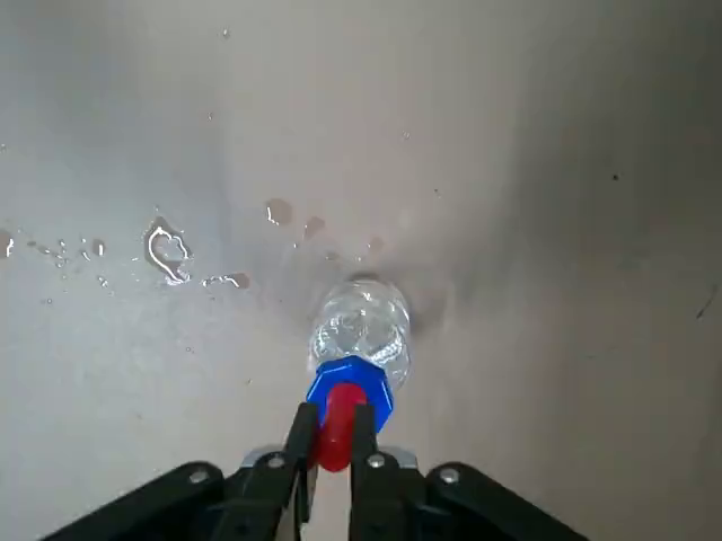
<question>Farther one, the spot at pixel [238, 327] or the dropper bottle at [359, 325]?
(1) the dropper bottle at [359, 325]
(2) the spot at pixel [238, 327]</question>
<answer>2</answer>
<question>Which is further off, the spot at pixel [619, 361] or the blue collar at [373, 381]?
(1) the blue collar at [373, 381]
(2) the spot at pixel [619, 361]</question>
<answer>2</answer>
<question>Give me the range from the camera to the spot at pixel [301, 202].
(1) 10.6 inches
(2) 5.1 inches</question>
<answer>1</answer>
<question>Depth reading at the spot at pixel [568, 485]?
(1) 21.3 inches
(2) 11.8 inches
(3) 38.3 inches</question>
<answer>2</answer>
